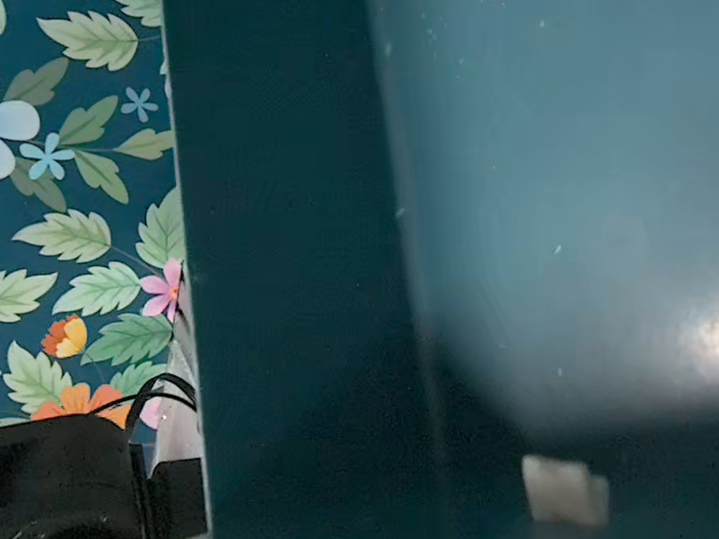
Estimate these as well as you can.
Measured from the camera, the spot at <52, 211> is 70.7 cm away.
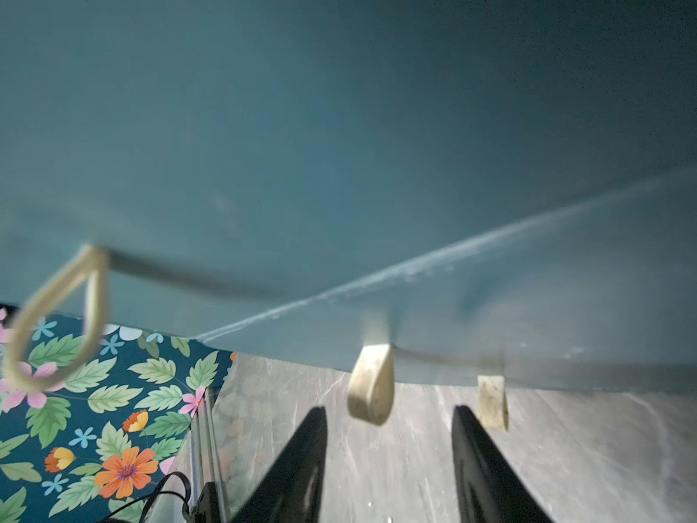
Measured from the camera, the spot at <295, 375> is 37.9 cm away.
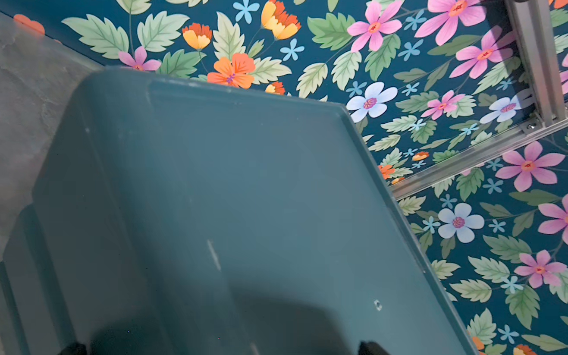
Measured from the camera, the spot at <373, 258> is 15.3 cm away.
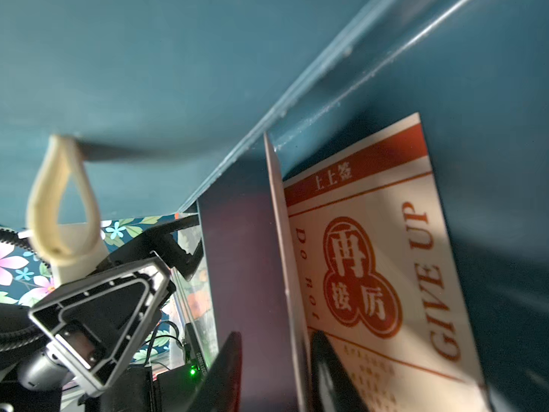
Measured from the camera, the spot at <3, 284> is 52.5 cm away.
